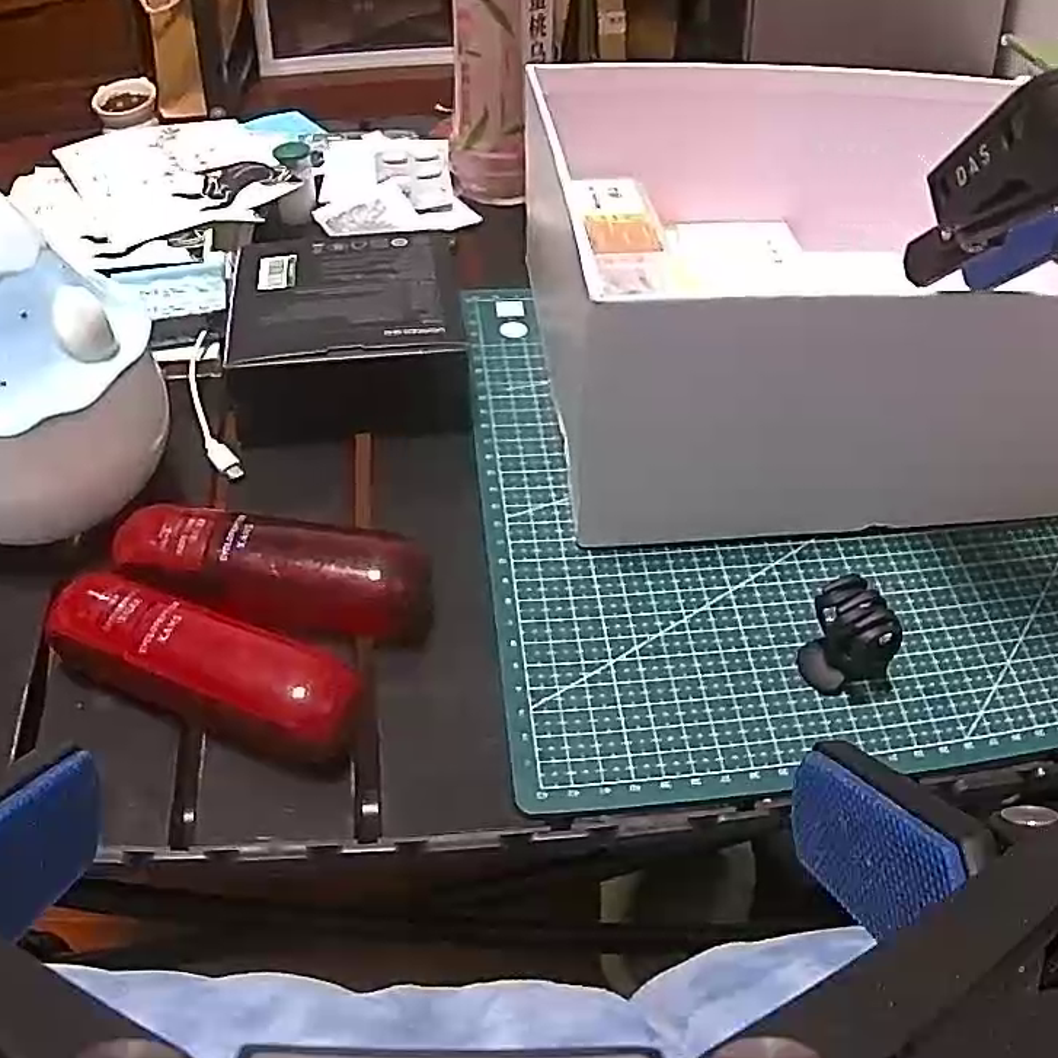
Which side of the image centre is crowded by the white box near (870,398), right or left?
Options: left | right
=> right
Of the two upright gridlines in a rule-of-thirds overlay, which one, left or right, is closer to the black clip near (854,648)?
Options: right | left
=> right
